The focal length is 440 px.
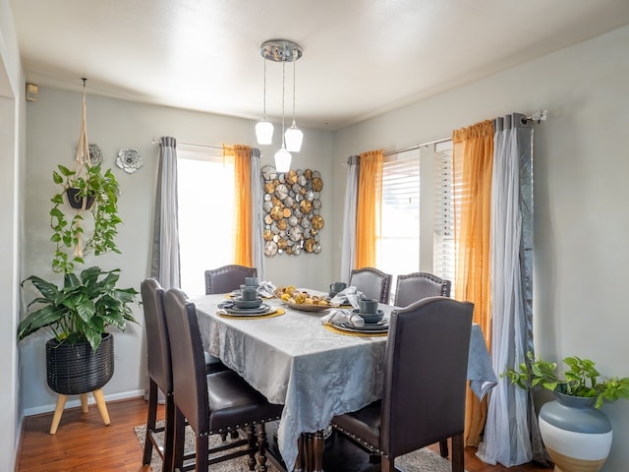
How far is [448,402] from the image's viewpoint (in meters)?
1.94

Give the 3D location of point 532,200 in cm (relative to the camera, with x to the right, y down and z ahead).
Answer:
(137, -23, 277)

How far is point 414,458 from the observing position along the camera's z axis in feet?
9.06

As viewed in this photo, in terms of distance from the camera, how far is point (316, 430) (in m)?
1.76

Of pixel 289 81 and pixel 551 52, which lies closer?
pixel 551 52

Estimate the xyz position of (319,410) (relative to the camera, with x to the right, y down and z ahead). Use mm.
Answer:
(22, 700, 1761)

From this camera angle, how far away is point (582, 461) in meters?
2.25

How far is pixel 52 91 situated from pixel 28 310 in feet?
5.60

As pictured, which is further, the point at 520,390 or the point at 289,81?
the point at 289,81

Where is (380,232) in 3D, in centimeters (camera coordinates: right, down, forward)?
(61, -3, 403)

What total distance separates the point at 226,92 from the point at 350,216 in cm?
163

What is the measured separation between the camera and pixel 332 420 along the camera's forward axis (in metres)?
2.05

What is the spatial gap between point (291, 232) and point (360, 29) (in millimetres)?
2477

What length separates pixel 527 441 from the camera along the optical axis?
8.80 ft

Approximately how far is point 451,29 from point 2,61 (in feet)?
7.15

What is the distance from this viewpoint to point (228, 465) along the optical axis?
2639 millimetres

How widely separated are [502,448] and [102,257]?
325 centimetres

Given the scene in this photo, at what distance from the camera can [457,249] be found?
10.5ft

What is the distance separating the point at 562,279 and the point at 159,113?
3.40 meters

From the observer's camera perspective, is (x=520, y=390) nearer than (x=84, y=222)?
Yes

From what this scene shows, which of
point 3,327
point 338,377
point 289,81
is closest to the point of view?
point 338,377

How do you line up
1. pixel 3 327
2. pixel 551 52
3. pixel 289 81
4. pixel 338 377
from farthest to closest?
pixel 289 81
pixel 551 52
pixel 3 327
pixel 338 377

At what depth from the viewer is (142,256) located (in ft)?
12.5
